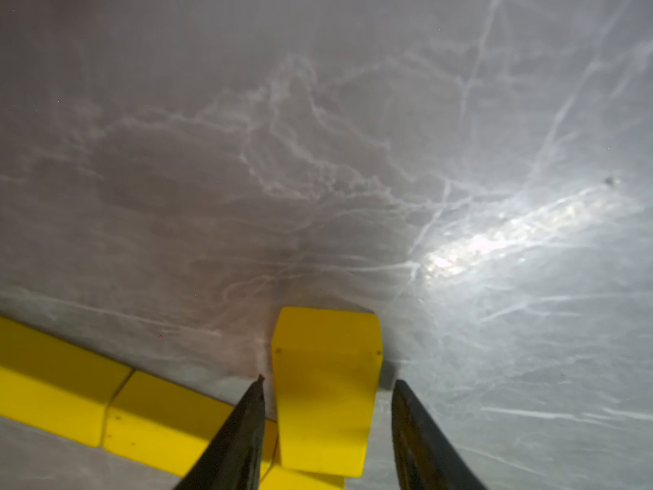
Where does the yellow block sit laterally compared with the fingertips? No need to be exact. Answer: Left by 1 mm
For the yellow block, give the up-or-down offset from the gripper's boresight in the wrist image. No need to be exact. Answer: Up by 12 mm
